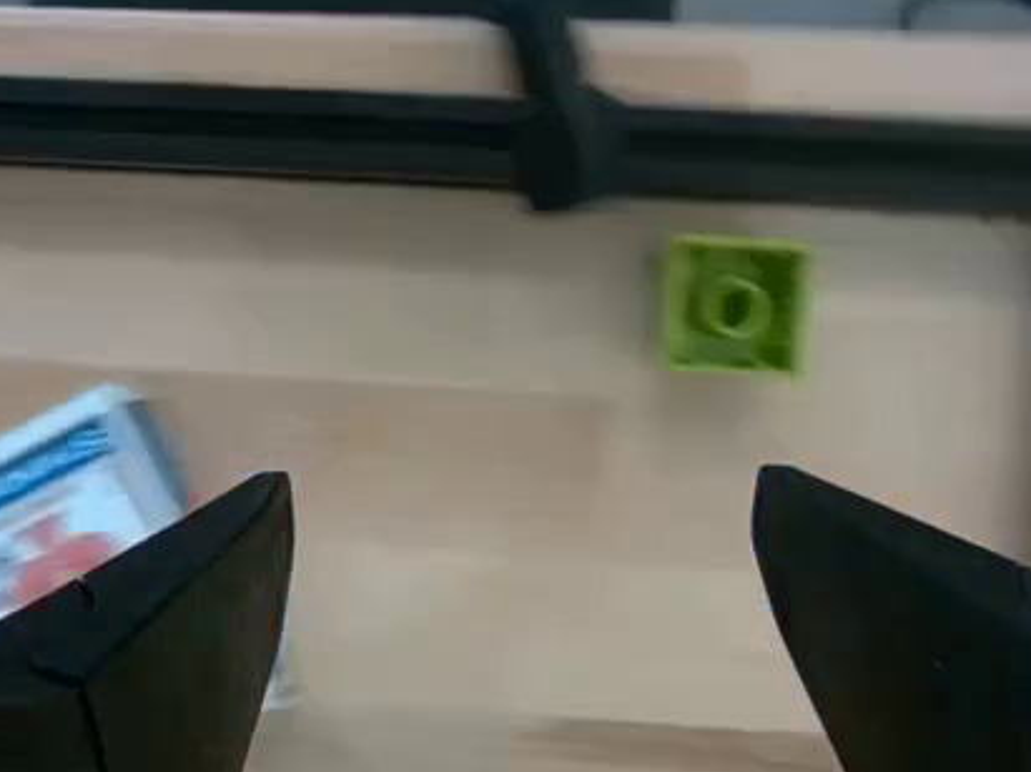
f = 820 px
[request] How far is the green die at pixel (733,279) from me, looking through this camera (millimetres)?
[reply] 194
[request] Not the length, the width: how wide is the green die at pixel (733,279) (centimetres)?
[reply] 3.3
